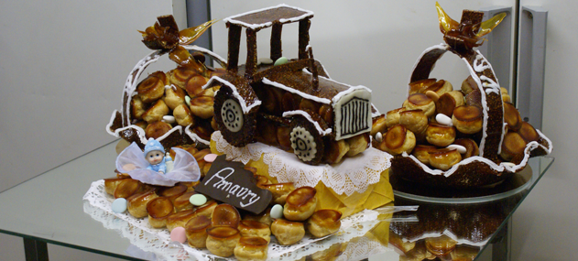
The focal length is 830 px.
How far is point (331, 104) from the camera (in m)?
1.127
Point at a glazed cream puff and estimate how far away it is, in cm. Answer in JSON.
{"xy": [288, 231], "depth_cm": 109.8}
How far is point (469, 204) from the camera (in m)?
1.228
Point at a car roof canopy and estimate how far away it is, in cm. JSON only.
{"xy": [263, 23], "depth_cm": 119.8}
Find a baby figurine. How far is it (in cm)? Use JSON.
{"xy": [156, 156], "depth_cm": 125.5}
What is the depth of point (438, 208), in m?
1.218
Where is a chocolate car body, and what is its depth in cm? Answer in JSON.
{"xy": [286, 92], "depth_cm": 118.5}
